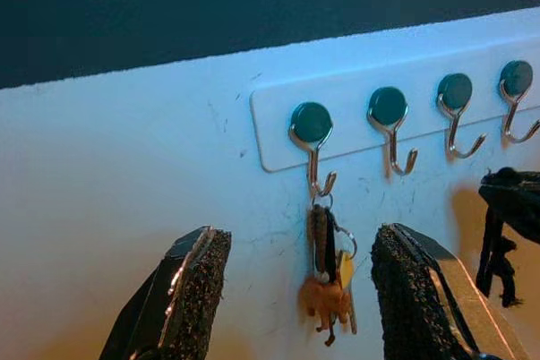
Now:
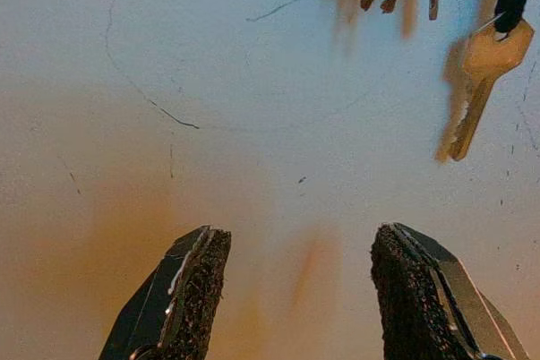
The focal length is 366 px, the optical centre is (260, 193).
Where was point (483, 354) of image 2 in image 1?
on the gripper
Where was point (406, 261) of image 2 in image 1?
on the gripper
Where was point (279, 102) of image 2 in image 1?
out of view
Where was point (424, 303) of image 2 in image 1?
on the gripper
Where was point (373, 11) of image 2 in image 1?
[323, 332]
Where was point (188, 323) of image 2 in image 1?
on the gripper
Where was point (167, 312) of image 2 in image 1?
on the gripper
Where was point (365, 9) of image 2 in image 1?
[319, 331]
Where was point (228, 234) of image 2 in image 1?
on the gripper
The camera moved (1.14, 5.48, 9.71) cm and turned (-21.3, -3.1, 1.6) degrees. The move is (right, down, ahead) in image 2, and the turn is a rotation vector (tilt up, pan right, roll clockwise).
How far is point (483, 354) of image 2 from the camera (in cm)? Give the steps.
In image 1: it moves with the camera, so can't triangulate
Depth ≈ 6.4 cm
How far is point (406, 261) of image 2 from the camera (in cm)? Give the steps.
In image 1: it moves with the camera, so can't triangulate
Depth ≈ 8.6 cm
